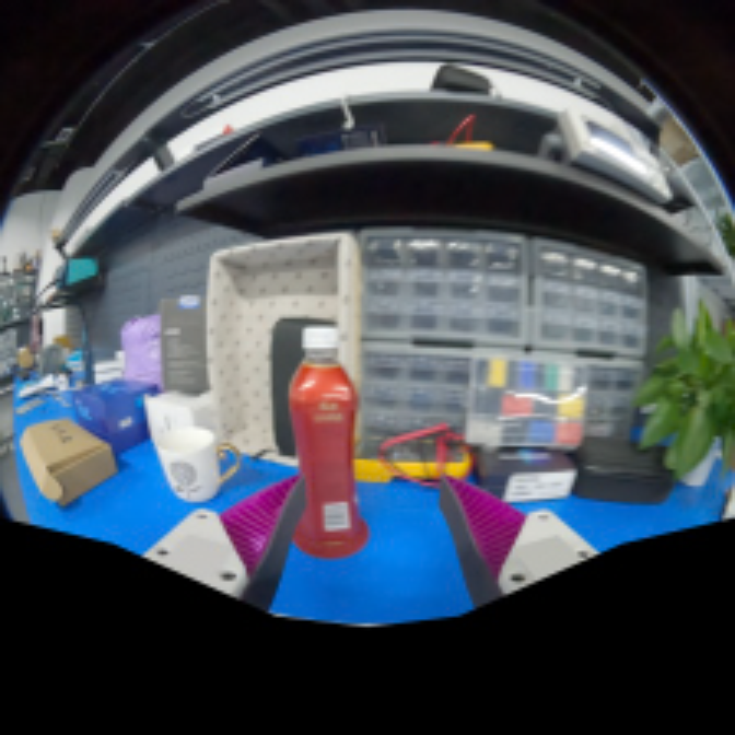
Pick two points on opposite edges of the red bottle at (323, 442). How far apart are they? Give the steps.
Physical size: about 4.9 cm
Opposite edges: (298, 444), (354, 441)
Apparent size = sqrt((354 - 298)^2 + (444 - 441)^2) = 56 px
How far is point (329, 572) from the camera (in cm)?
22.3
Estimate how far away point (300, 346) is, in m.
0.401
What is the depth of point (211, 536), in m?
0.074
